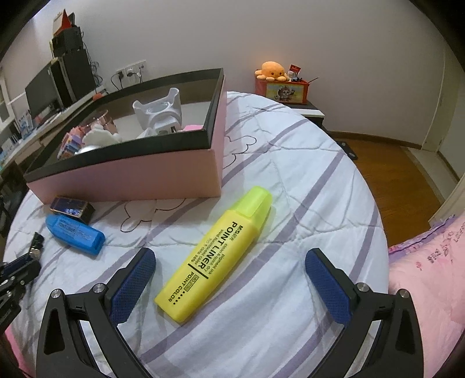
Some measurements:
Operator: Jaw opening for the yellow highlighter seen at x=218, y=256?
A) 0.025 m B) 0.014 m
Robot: A
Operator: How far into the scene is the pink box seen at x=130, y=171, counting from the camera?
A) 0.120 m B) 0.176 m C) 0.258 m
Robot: A
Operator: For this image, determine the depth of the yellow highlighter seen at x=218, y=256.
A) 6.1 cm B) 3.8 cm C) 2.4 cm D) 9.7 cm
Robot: D
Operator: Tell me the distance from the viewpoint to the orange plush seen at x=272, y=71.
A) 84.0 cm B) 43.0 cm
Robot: A
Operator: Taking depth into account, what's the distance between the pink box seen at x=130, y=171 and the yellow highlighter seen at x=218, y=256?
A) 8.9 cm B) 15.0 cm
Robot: A
